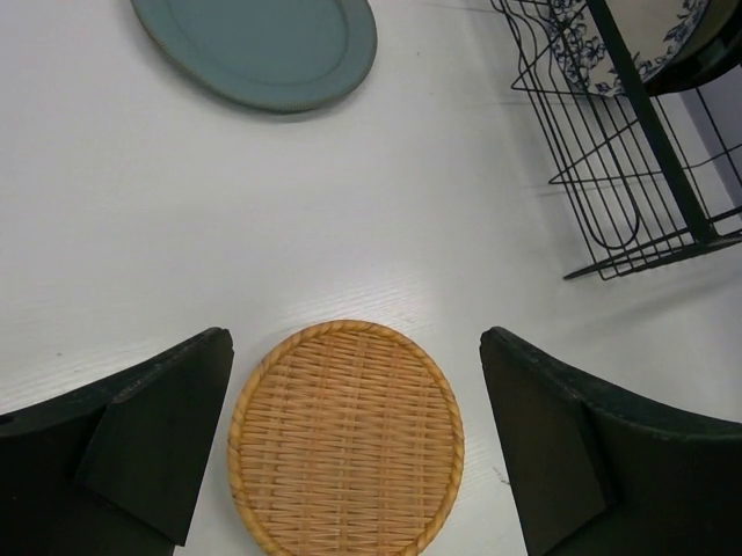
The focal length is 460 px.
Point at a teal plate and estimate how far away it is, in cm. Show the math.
Pixel: (271, 55)
Opposite edges: (169, 55), (373, 55)
Size in pixels = 373 − 169 = 204 px
Physical size ≈ 18.5 cm
Distance from the camera = focal length × physical size ÷ size in pixels = 460 × 18.5 ÷ 204 = 41.7 cm
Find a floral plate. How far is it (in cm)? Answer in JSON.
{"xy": [655, 28], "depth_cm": 49.5}
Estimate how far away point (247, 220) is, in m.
0.358
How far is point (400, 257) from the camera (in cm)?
40.0
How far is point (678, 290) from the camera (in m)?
0.542
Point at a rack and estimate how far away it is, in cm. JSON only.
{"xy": [653, 220], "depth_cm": 55.9}
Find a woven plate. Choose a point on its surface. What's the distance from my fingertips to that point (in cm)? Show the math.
Where the fingertips would meet: at (356, 334), depth ≈ 14.9 cm
Woven plate: at (346, 454), depth ≈ 32.5 cm
Ahead = object depth − fingertip depth = 32.5 − 14.9 = 17.6 cm
Right of the fingertips ≈ -1.5 cm
Down from the fingertips ≈ 10.6 cm
Straight-line distance = √(ahead² + right² + down²) = √(17.6² + (-1.5)² + 10.6²) = 20.6 cm
